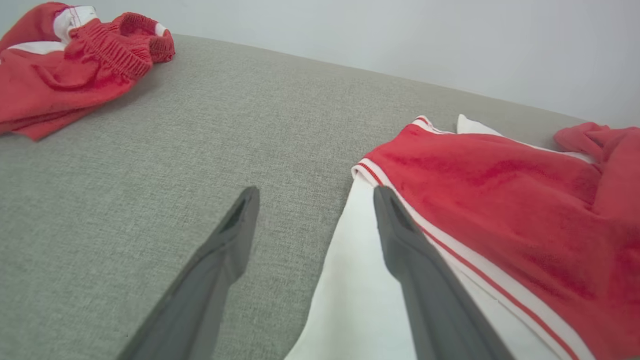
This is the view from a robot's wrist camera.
Operator: Report the point-to-point distance between the point at (485, 11) and the point at (466, 267).
[A] 54.2 centimeters [B] 106.7 centimeters
Robot: [A] 54.2 centimeters
Operator: Camera-to-point at (330, 145) range?
[A] 38.3 centimeters [B] 23.5 centimeters [C] 14.4 centimeters [D] 8.9 centimeters
Robot: [B] 23.5 centimeters
Operator: In three-dimensional space, how far apart are the point at (330, 145) and the point at (483, 293)?
[A] 9.2 centimeters [B] 14.9 centimeters
Robot: [B] 14.9 centimeters
